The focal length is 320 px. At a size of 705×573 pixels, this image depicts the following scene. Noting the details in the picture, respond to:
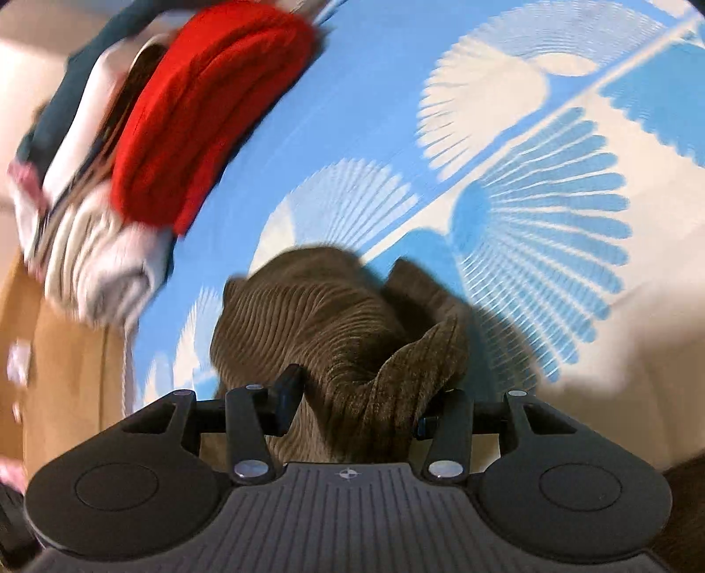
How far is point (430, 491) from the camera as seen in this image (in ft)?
0.167

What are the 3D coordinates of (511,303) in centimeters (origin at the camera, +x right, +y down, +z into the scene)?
(11.5, 0.6, 21.1)

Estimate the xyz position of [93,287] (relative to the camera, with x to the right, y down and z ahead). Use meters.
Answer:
(-0.795, -0.023, 0.819)

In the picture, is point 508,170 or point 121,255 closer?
point 508,170

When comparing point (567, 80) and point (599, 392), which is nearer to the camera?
point (599, 392)

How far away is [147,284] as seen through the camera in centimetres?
88.4

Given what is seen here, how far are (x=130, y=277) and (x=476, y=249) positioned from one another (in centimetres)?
97.0

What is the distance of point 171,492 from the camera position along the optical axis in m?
0.046

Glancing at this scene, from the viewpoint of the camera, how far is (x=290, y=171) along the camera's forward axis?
1.522ft

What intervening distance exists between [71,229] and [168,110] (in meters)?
0.542

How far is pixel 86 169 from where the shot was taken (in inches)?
24.93

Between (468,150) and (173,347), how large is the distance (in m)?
0.707

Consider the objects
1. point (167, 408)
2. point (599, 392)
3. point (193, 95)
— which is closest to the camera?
point (167, 408)

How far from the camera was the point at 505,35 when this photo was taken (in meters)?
0.239

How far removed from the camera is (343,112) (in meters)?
0.406

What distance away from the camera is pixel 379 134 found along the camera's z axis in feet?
1.130

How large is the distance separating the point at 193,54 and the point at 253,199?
0.335m
